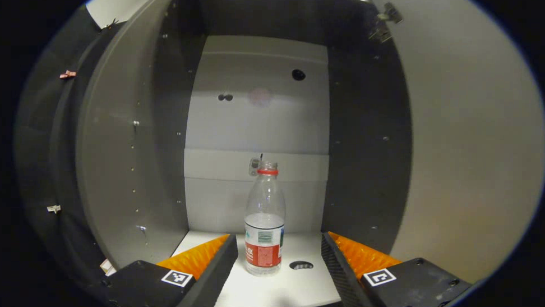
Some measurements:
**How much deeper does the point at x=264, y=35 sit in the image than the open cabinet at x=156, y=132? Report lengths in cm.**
17.1

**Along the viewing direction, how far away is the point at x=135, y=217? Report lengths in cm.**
17.8

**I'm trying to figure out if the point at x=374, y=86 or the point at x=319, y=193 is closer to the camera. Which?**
point at x=374, y=86

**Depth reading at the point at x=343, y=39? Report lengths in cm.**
34.6

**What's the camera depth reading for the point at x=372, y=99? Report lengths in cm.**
26.7

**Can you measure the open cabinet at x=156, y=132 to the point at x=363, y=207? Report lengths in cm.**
38.4

